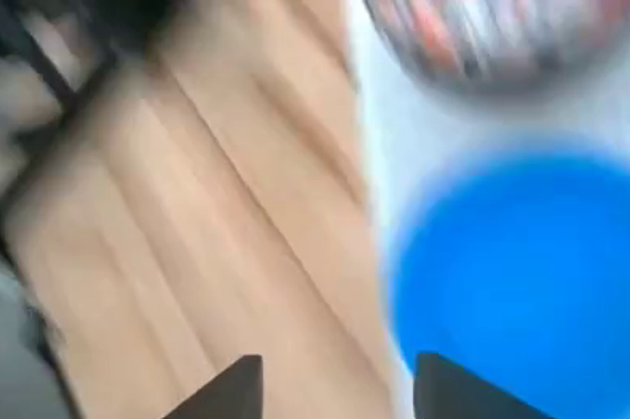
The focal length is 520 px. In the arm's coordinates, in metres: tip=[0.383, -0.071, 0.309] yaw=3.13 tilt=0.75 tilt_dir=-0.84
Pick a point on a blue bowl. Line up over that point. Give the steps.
Blue bowl: pixel (551, 274)
Going straight down, the gripper lands at: (539, 371)
Gap right in the picture ≈ 0.029 m
Gap up in the picture ≈ 0.041 m
Picture right, in the arm's axes = (cos(yaw), sin(yaw)) = (cos(3.13), sin(3.13)) = (-1.000, 0.012)
Picture up, in the arm's axes = (-sin(yaw), cos(yaw)) = (-0.012, -1.000)
Move = gap right * picture right + gap up * picture up = 0.029 * (-1.000, 0.012) + 0.041 * (-0.012, -1.000) = (-0.029, -0.041) m
New position = tip + move = (0.383, -0.071) + (-0.029, -0.041) = (0.354, -0.112) m
Distance to move = sqrt((-0.029)^2 + (-0.041)^2) = 0.050 m
Lined up before moving (within 0.02 m)? 0.050 >= 0.02, so no
